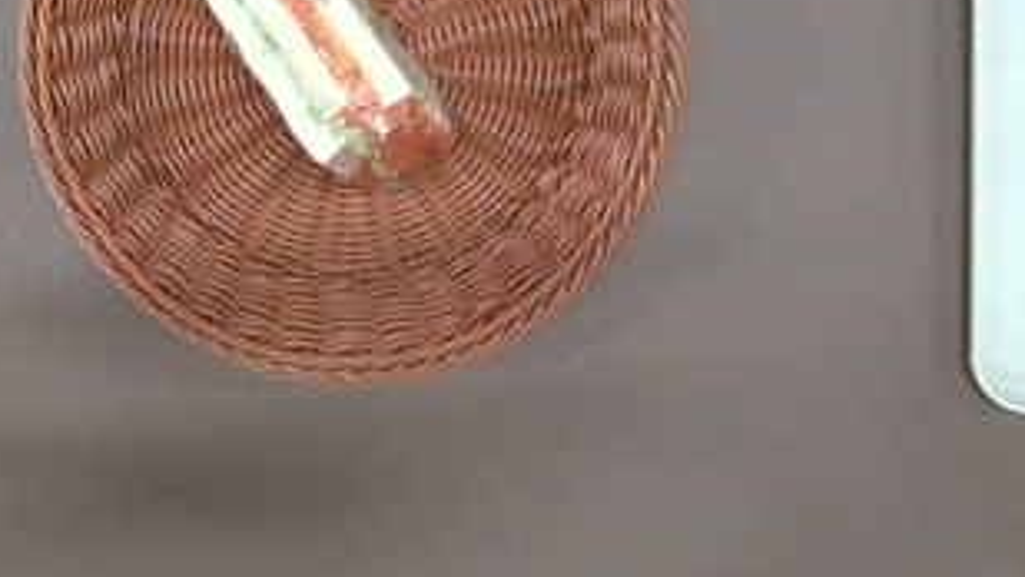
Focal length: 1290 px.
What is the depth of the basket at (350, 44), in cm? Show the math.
Actual size ≈ 29.1 cm
Endpoints: (21, 44), (684, 44)
Size in pixels = 684 - 21 = 663 px
Distance from the camera = focal length · actual size / size in pixels = 1290 · 29.1 / 663 = 56.6 cm
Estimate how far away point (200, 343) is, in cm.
60.1
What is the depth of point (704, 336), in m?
0.650
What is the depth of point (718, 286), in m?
0.643
